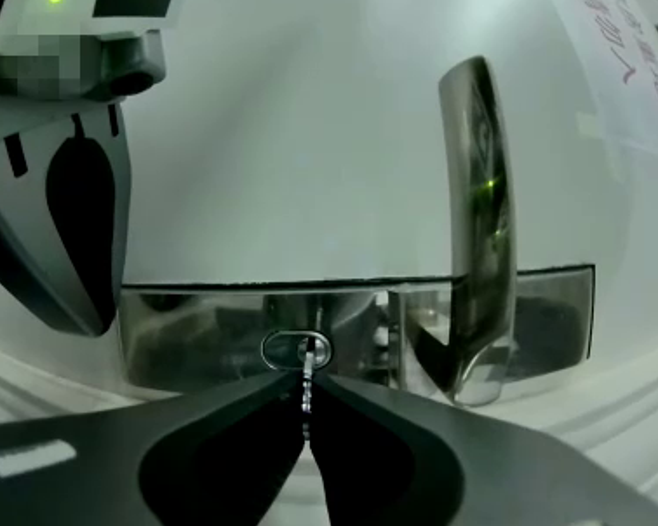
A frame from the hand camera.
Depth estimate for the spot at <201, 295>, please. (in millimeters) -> 143
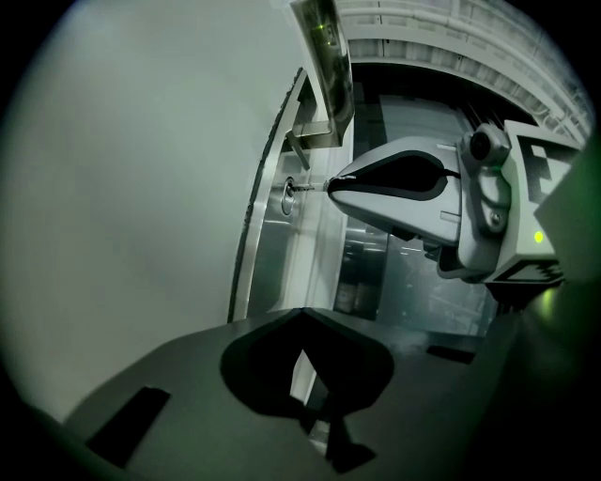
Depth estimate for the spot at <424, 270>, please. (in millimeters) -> 441
